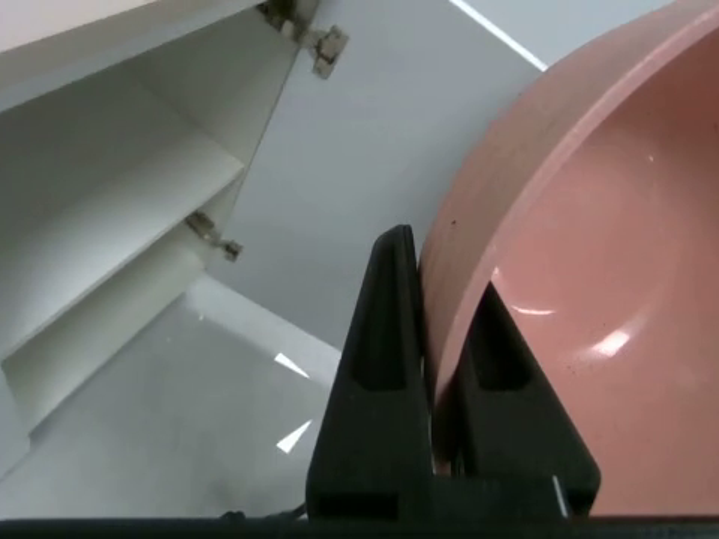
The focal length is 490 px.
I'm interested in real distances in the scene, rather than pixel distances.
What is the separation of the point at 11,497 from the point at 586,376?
84.6 centimetres

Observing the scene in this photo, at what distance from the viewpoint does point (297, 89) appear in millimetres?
559

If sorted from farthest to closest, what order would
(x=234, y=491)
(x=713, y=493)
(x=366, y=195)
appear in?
(x=234, y=491) > (x=366, y=195) > (x=713, y=493)

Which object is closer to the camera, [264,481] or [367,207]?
[367,207]

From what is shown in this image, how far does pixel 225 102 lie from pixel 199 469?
0.599 meters

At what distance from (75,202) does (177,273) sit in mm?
318

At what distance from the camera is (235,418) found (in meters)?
0.907

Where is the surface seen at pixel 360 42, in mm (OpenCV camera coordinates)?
(2, -229, 496)

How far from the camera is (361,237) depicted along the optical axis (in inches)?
27.68

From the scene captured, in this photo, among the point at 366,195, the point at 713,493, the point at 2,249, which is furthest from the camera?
the point at 366,195

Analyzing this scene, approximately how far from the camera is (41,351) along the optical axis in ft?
2.348

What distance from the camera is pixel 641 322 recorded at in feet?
0.559

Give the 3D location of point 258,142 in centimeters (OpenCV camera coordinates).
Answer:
(-12.8, -16.3, 64.0)

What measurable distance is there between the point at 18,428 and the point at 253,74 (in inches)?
18.87

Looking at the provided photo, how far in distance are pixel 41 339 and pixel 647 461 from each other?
78.9cm

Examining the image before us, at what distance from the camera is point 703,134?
0.140 m

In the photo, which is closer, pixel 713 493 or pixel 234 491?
pixel 713 493

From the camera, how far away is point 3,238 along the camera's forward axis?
50.4cm

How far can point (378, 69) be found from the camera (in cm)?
51.1

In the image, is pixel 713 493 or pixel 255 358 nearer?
pixel 713 493

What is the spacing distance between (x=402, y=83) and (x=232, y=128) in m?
0.245

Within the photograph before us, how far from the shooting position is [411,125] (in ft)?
1.792

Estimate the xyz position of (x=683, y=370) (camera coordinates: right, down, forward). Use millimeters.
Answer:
(116, 36, 166)
